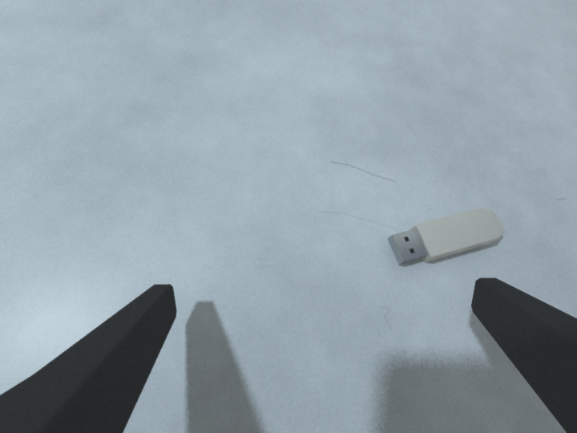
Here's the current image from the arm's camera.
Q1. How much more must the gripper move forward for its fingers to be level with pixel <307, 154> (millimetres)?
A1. About 64mm.

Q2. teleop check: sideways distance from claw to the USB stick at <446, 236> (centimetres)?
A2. Right: 5.6cm.

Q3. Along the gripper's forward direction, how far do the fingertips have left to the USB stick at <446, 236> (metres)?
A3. About 0.037m.

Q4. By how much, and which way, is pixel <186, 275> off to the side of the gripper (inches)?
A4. Left: 2.0in.

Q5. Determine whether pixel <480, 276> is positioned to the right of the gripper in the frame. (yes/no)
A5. Yes.

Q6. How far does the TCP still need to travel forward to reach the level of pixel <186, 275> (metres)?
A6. About 0.019m.

